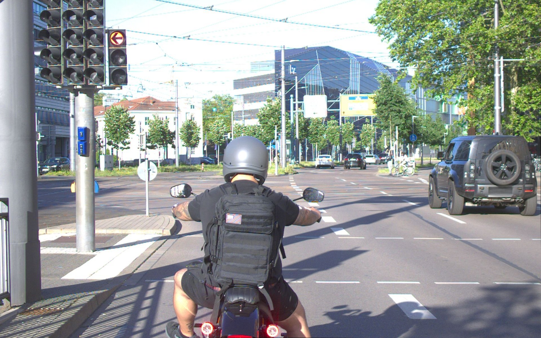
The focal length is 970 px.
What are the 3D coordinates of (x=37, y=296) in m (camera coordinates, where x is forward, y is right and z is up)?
(8.82, -2.11, -1.19)

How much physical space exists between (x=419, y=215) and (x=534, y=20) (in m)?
42.6

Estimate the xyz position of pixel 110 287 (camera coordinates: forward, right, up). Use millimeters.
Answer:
(10521, -1727, -1317)

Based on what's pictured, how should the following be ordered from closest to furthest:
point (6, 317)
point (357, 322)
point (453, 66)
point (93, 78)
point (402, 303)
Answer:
point (6, 317), point (357, 322), point (402, 303), point (93, 78), point (453, 66)

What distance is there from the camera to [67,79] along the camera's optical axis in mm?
13593

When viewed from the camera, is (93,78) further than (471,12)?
No

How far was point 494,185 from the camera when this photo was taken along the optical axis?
21790 mm

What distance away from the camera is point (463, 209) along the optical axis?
73.4 feet

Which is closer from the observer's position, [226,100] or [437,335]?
[437,335]

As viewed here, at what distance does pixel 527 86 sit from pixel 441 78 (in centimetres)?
602

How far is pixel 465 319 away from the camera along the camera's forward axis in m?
8.93

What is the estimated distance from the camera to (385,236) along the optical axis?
17605mm

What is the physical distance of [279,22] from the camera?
3022 centimetres

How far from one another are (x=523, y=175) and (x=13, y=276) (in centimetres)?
1522

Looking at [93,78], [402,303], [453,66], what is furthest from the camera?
[453,66]

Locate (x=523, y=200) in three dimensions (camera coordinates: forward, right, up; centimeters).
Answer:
(2171, 572, -79)

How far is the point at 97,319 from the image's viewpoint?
8831mm

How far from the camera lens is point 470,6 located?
61.3 meters

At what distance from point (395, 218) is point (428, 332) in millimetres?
13368

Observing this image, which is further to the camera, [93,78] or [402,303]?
[93,78]

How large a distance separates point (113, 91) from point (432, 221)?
30.8 ft

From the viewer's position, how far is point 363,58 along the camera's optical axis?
142 ft

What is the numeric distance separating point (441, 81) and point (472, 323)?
60705 millimetres
